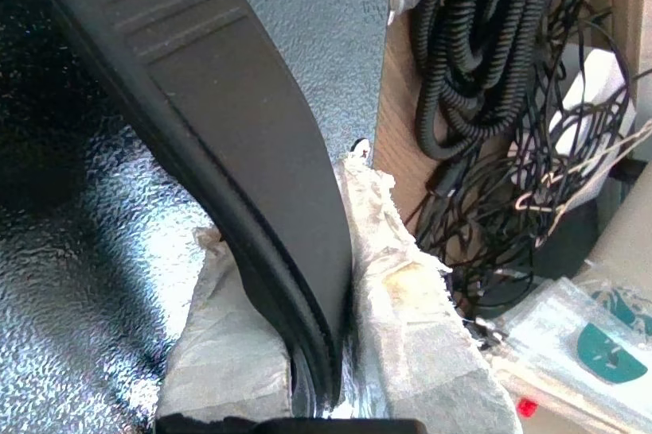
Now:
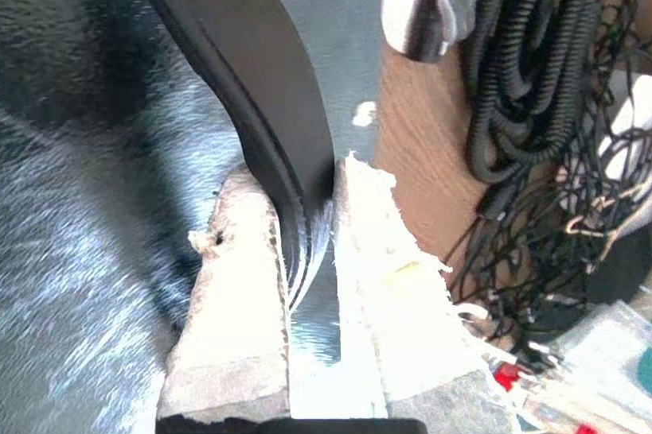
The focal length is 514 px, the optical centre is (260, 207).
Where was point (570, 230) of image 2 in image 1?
[519, 206]
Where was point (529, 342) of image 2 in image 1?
[476, 318]
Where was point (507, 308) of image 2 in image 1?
[457, 282]
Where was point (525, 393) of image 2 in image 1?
hidden
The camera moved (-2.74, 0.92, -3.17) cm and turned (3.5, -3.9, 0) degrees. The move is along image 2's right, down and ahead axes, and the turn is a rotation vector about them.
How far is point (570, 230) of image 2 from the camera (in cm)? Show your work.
Same point in image 1: (519, 206)
Lens distortion: small
Without the rotation = (519, 206) rotated by (-3.5, 3.9, 0) degrees = (565, 238)
Parallax in y = 238 - 230 = 8 px, too small to triangulate
Depth by eye ~ 79.1 cm
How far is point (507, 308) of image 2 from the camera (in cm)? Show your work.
Same point in image 1: (457, 282)
Lens distortion: small
Without the rotation = (457, 282) rotated by (-3.5, 3.9, 0) degrees = (501, 317)
Parallax in y = 317 - 308 = 9 px, too small to triangulate
Depth by eye ~ 84.3 cm
